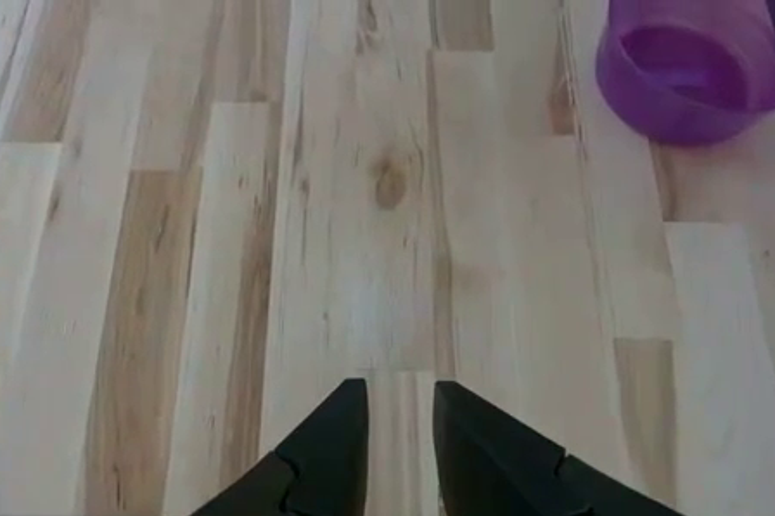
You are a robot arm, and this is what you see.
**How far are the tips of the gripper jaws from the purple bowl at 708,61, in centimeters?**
37.5

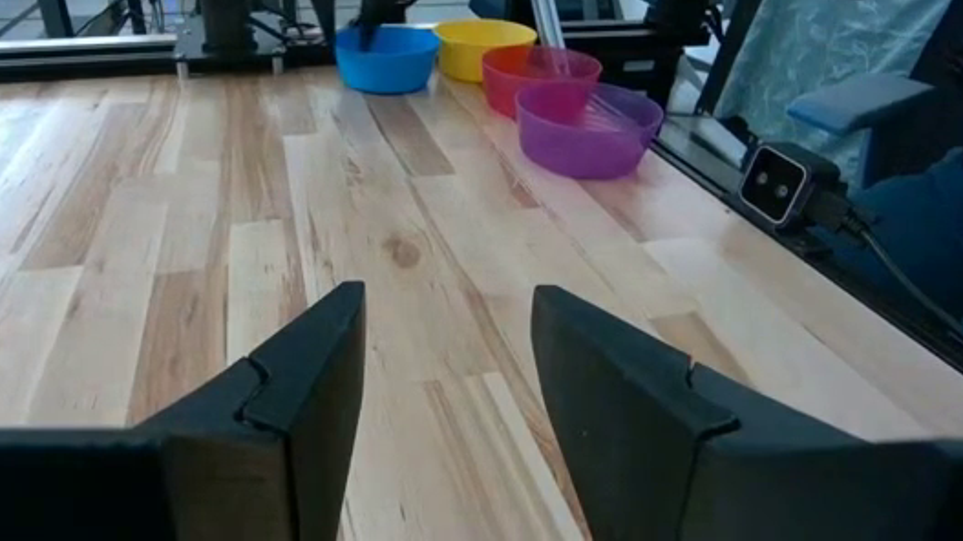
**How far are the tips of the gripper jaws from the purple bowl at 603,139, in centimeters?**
37.8

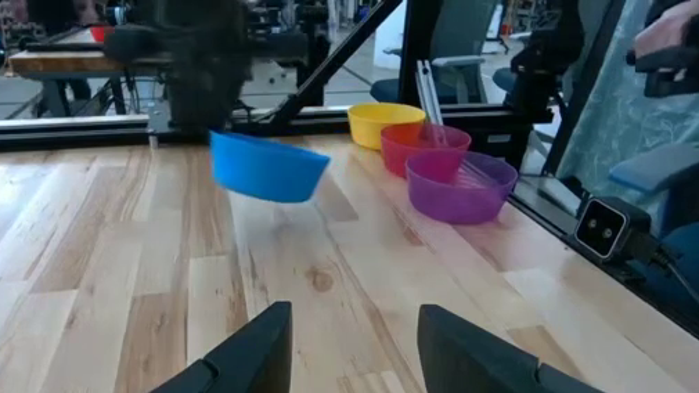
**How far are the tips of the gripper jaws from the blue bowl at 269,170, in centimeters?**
30.1

